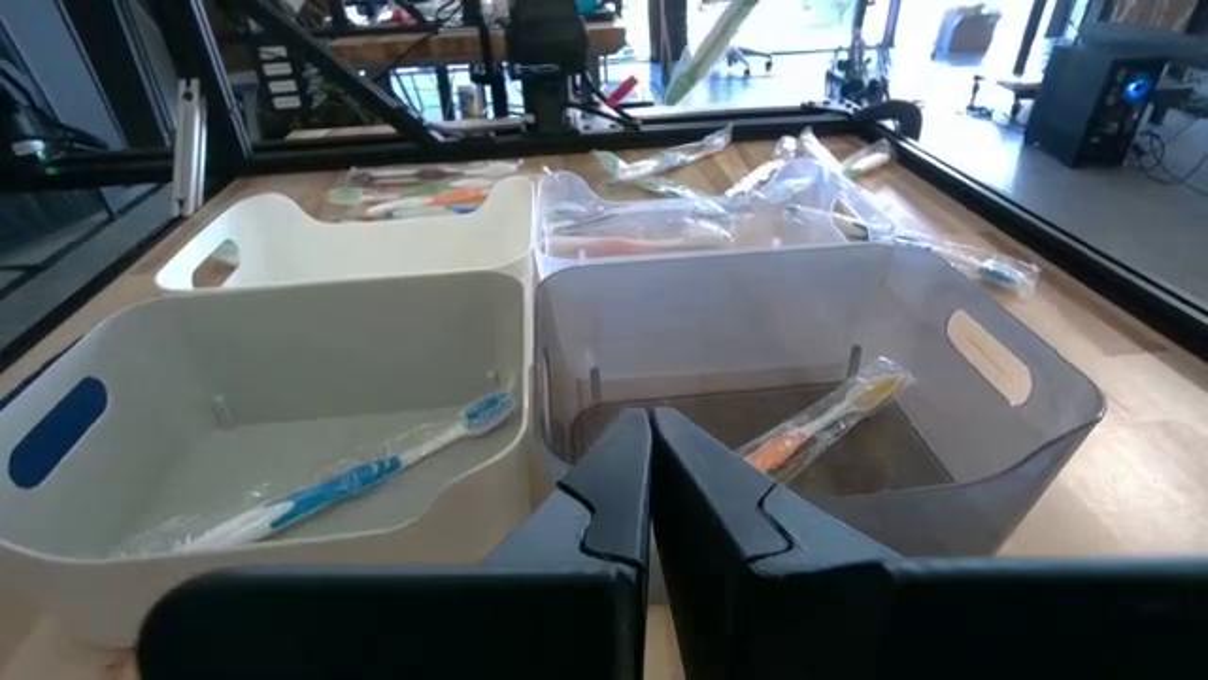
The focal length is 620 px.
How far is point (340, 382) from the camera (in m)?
0.327
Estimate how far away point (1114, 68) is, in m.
2.613
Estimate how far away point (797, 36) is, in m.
3.705
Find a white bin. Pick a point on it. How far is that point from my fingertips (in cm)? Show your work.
Where the fingertips would meet: pixel (659, 443), depth ≈ 10.9 cm
White bin: pixel (284, 248), depth ≈ 41.3 cm
Forward = object depth - fingertip depth = 41.3 - 10.9 = 30.4 cm
Right of the fingertips ≈ -22.3 cm
Down from the fingertips ≈ -7.9 cm
Distance = √(forward² + right² + down²) = √(30.4² + (-22.3)² + (-7.9)²) = 38.5 cm
